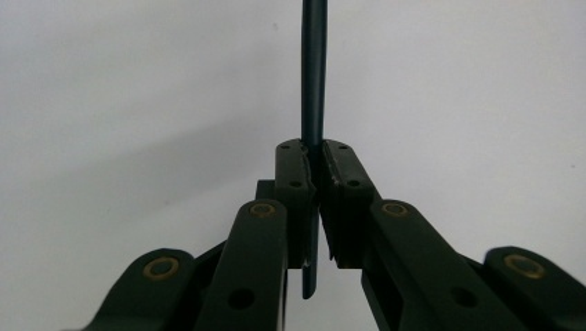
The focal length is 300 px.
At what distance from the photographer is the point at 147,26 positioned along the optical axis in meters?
0.145

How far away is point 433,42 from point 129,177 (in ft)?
0.605

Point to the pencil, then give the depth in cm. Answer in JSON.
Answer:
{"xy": [313, 68], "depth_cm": 8.7}

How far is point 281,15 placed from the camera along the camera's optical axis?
159 mm

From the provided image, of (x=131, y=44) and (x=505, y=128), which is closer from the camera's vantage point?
(x=131, y=44)

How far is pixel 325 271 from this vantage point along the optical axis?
16.2 centimetres

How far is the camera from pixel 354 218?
0.077m

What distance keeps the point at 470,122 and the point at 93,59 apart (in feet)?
0.686

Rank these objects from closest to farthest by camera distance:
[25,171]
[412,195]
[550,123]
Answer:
[25,171]
[412,195]
[550,123]

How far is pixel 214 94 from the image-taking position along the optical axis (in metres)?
0.152

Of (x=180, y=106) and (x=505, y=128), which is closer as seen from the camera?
(x=180, y=106)

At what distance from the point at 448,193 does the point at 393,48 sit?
92 mm

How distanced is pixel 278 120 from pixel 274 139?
10 mm

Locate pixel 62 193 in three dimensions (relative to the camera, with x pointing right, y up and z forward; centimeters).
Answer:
(-10.6, -1.3, 13.6)

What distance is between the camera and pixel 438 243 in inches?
2.39

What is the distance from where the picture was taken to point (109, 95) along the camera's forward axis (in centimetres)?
14.1

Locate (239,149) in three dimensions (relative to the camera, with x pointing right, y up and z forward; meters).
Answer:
(-0.027, 0.008, 0.154)

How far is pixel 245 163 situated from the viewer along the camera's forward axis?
15.4cm
